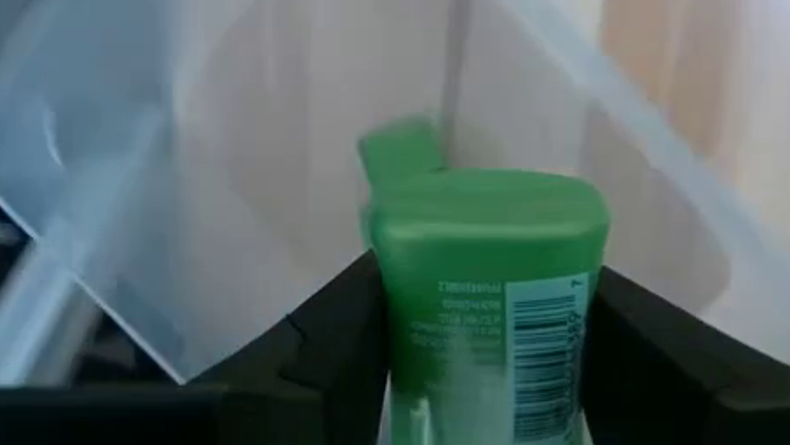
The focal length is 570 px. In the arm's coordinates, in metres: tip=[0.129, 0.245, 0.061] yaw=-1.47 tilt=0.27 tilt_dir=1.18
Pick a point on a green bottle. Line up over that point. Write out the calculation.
Green bottle: pixel (487, 295)
Where the gripper would land: (478, 273)
Error right in the picture ≈ 0.006 m
Error up in the picture ≈ 0.008 m (as if seen from straight overhead; perspective puts the point's pixel below the landing spot)
Picture right, in the arm's axes = (cos(yaw), sin(yaw)) = (cos(-1.47), sin(-1.47)) = (0.101, -0.995)
Picture up, in the arm's axes = (-sin(yaw), cos(yaw)) = (0.995, 0.101)
Move = error right · picture right + error up · picture up = 0.006 · (0.101, -0.995) + 0.008 · (0.995, 0.101) = (0.009, -0.005) m
New position = tip + move = (0.129, 0.245) + (0.009, -0.005) = (0.138, 0.240) m
Distance to move = √(0.009² + (-0.005)²) = 0.010 m
Lined up to begin with (within 0.02 m)? 0.010 < 0.02, so yes
